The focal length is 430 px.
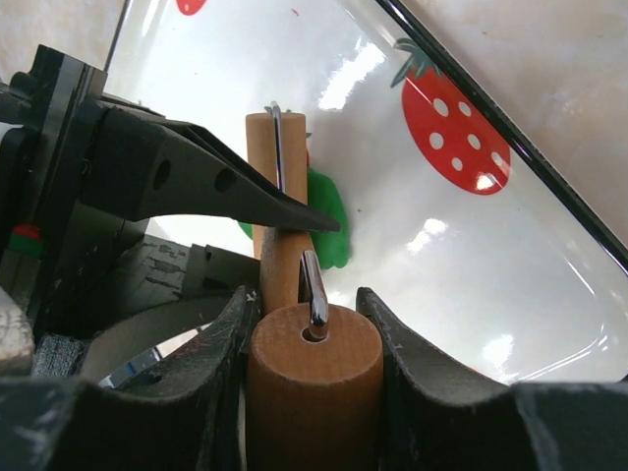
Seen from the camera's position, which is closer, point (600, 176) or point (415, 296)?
point (600, 176)

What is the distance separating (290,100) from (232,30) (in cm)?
6.2

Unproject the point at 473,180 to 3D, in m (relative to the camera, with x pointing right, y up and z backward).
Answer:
(0.073, 0.025, -0.193)

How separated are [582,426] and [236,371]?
5.9 cm

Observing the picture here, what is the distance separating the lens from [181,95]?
30.7cm

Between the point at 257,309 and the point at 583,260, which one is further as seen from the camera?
the point at 583,260

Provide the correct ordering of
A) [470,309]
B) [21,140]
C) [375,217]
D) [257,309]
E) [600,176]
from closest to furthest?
[21,140]
[257,309]
[600,176]
[470,309]
[375,217]

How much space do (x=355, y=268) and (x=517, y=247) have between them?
9.1 cm

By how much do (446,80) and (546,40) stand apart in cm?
4.2

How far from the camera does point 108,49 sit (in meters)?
0.349

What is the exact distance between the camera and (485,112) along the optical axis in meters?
0.183

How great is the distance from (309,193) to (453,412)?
21.5 cm

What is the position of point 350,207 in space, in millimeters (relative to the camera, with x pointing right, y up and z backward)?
(21, 15, -239)

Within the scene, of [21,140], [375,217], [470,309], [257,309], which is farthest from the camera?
[375,217]

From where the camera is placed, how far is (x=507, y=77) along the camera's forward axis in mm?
175

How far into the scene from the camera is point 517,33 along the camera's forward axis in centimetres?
16.9

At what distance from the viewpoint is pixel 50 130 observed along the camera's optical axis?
0.095 metres

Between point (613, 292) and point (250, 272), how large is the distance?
0.499 ft

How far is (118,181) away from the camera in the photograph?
9.8cm

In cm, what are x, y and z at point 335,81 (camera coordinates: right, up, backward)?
(1.2, 8.2, -22.6)

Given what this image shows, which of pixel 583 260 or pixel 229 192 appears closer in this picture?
pixel 229 192

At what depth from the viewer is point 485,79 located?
180 mm

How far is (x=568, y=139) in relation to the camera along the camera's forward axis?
0.546 ft
